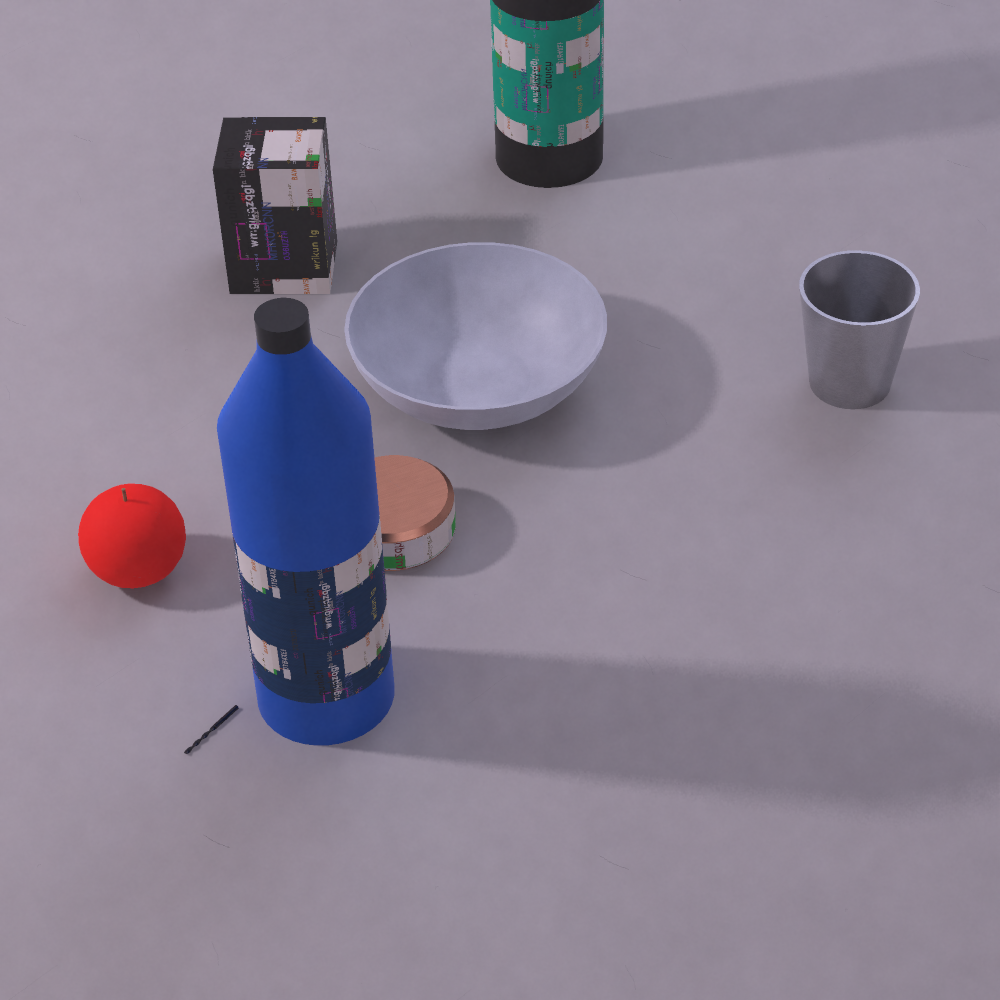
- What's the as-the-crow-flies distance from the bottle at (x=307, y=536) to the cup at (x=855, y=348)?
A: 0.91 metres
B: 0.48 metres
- B: 0.48 metres
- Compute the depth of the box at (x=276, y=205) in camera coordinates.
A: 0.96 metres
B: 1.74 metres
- B: 1.74 metres
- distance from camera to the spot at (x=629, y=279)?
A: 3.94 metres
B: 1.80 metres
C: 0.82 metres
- B: 1.80 metres
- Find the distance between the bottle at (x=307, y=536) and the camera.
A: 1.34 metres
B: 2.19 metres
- A: 1.34 metres
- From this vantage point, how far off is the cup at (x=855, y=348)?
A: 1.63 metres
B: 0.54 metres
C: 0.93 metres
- A: 1.63 metres
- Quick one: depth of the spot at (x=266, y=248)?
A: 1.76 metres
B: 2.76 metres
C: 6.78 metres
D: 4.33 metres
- A: 1.76 metres
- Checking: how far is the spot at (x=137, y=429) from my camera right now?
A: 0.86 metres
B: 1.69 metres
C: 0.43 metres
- B: 1.69 metres
